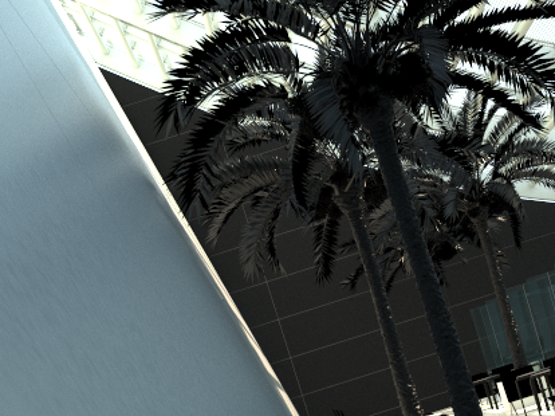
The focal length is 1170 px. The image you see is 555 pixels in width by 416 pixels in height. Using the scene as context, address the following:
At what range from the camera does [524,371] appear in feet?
78.3

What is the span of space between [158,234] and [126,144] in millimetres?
5524

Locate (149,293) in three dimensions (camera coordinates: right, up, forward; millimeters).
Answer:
(-304, -198, 2840)

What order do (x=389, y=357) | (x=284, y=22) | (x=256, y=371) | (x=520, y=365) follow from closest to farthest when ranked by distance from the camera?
(x=256, y=371) → (x=284, y=22) → (x=389, y=357) → (x=520, y=365)

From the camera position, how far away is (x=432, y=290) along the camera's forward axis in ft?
40.9

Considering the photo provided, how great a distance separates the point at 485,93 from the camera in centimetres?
1387

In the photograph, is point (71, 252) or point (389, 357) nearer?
point (71, 252)

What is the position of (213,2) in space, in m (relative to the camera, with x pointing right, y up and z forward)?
(-0.57, 1.80, 11.68)

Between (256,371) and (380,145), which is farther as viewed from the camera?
(380,145)

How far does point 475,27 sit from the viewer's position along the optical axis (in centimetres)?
1310

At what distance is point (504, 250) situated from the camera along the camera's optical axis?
37.3 meters

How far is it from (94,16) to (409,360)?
13.4m

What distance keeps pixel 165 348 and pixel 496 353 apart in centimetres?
3286

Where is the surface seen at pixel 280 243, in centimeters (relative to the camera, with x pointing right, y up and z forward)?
(10, -109, 3745)

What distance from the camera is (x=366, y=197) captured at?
1932 centimetres

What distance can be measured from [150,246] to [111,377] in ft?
9.60

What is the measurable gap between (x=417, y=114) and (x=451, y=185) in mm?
12033

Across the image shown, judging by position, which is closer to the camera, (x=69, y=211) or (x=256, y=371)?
(x=69, y=211)

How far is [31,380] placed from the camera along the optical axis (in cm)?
94

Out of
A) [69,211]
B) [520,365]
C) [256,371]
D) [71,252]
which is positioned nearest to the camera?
[71,252]

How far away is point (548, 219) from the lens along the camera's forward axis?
1474 inches

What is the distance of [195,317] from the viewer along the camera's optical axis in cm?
447

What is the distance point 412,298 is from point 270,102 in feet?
80.4
